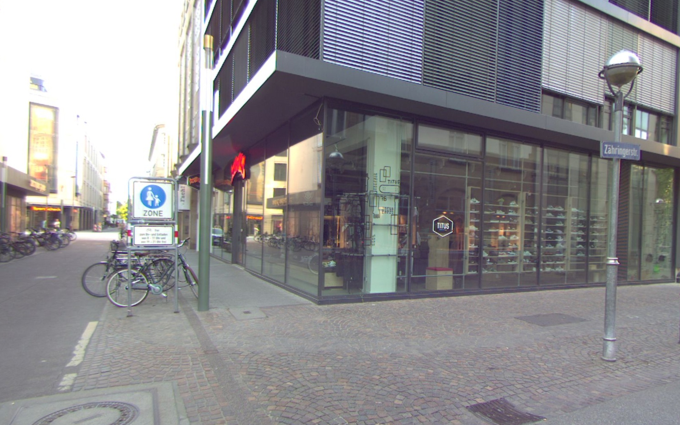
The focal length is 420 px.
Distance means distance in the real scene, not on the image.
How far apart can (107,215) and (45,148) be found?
64870 millimetres

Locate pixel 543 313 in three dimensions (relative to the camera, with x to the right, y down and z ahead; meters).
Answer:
(3.74, 1.79, 7.39)

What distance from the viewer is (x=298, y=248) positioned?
29.8 m

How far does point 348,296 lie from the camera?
8.16m

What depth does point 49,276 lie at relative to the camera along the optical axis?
12787mm

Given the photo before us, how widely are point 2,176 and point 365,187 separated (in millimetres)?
21446

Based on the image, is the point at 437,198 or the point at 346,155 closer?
the point at 346,155

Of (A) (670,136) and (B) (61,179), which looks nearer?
(A) (670,136)

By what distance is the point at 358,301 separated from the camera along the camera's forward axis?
26.8 ft

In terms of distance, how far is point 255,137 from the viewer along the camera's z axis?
12.3m

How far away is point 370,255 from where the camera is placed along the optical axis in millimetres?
8988

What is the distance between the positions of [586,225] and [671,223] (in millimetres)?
4757

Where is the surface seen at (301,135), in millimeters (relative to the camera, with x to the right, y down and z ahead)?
(-1050, -2075, 11980)

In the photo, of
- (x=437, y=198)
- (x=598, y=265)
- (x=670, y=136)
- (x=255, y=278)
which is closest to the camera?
(x=255, y=278)

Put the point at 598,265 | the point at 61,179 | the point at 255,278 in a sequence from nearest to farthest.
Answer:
1. the point at 255,278
2. the point at 598,265
3. the point at 61,179

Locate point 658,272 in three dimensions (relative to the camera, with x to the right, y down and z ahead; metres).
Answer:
(10.91, 1.96, 13.53)

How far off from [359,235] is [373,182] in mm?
1420

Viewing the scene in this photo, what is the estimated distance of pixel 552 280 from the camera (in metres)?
10.9

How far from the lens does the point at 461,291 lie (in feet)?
30.9

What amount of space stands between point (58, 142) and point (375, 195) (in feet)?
216

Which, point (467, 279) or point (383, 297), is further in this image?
point (467, 279)

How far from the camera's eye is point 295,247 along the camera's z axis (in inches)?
1173

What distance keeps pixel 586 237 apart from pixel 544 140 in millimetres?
3069
